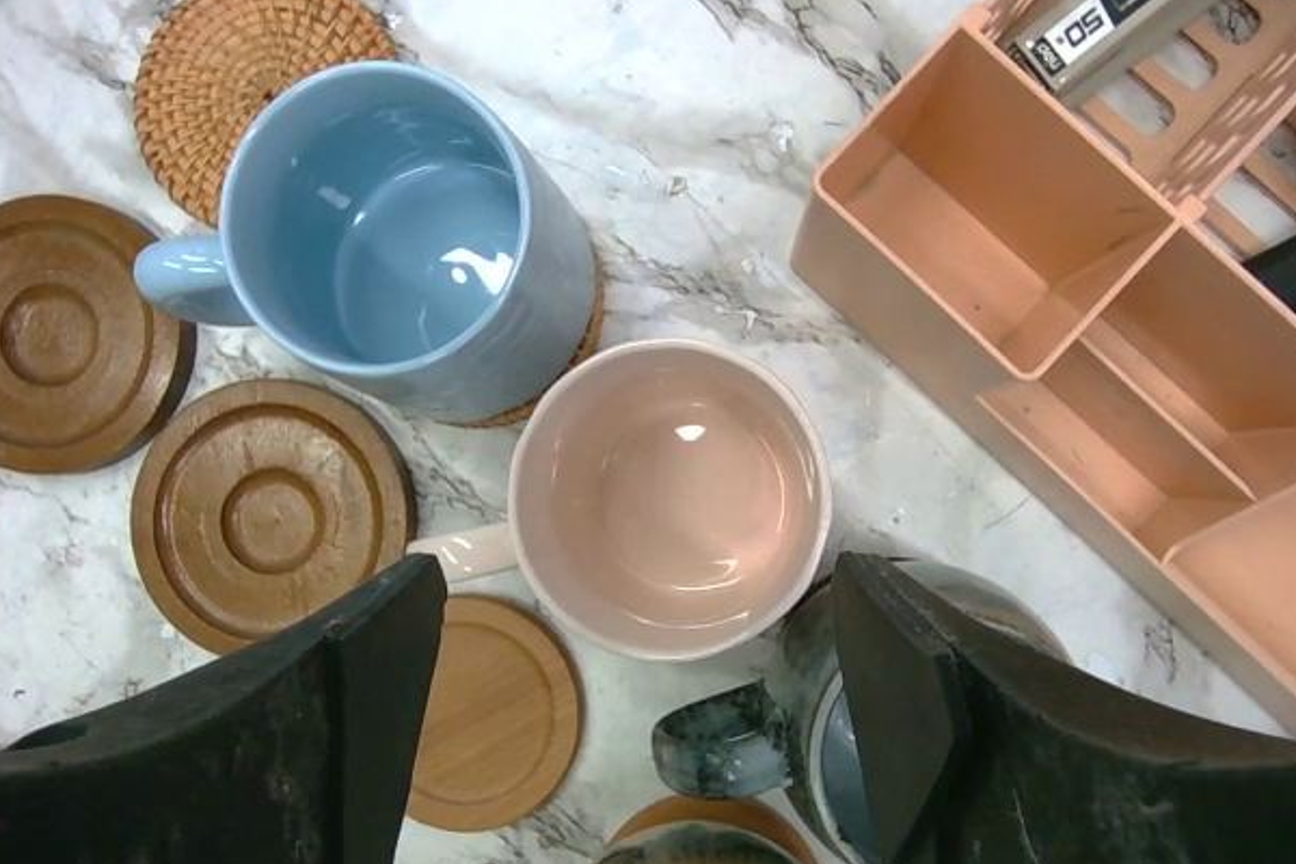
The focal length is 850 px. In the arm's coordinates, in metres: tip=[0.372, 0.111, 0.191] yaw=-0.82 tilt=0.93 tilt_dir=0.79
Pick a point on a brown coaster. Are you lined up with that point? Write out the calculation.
Brown coaster: at (255, 29)
Where the gripper would land if lowered straight down: (674, 536)
Gap right in the image: about -0.163 m
Gap up in the image: about 0.199 m
Image right, in the arm's axes = (cos(yaw), sin(yaw)) = (cos(-0.82), sin(-0.82)) = (0.682, -0.731)
Image up, in the arm's axes = (-sin(yaw), cos(yaw)) = (0.731, 0.682)
Move = gap right * image right + gap up * image up = -0.163 * (0.682, -0.731) + 0.199 * (0.731, 0.682) = (0.034, 0.255) m
Goal = tip + move = (0.372, 0.111) + (0.034, 0.255) = (0.406, 0.366) m
Length of the move = sqrt(0.034^2 + 0.255^2) = 0.257 m
Lined up (within 0.02 m)? 0.257 >= 0.02, so no
